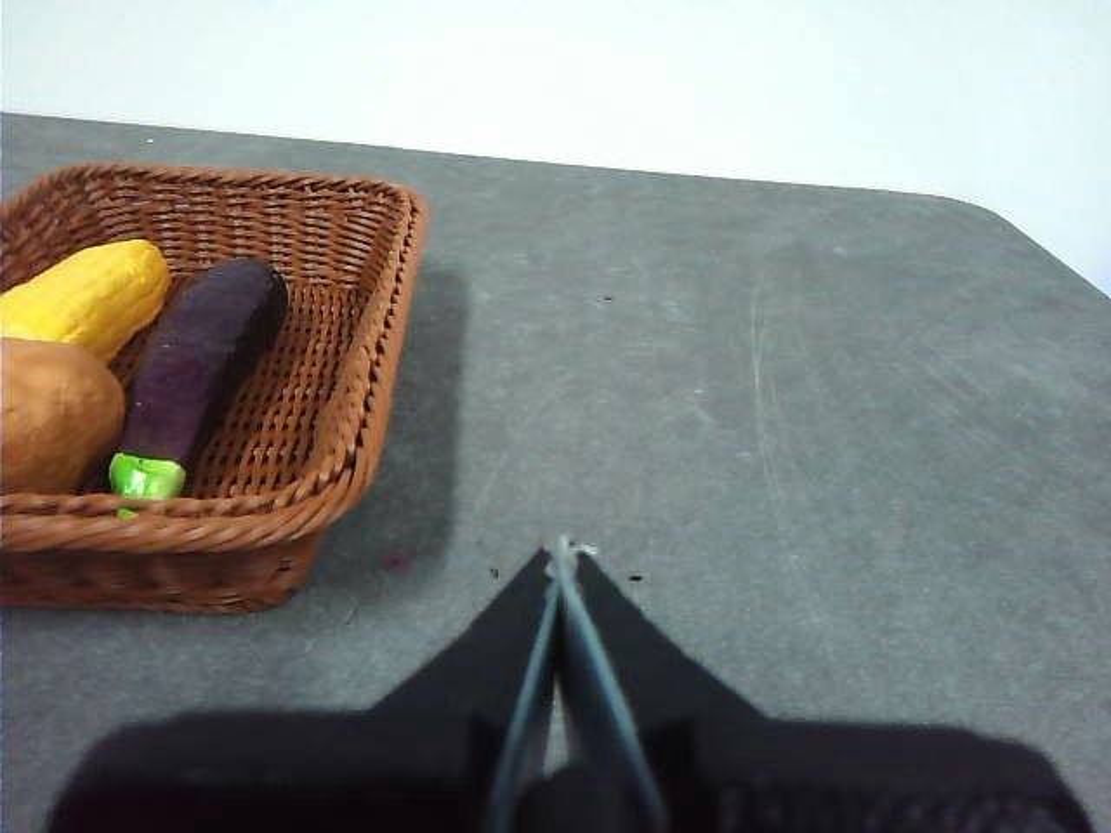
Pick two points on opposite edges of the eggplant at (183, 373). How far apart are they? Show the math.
Real size ≈ 3.7 cm
Edges: (144, 349), (230, 401)
Size in the image = √((230 − 144)² + (401 − 349)²) = 100 px
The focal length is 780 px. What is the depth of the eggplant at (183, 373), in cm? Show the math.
Depth = focal length × real size ÷ size in the image = 780 × 3.7 ÷ 100 = 28.9 cm
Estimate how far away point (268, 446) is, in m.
0.33
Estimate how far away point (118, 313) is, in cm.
34.0
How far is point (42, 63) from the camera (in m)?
0.65
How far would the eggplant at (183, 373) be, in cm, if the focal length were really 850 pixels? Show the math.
Depth = focal length × real size ÷ size in the image = 850 × 3.7 ÷ 100 = 31.4 cm
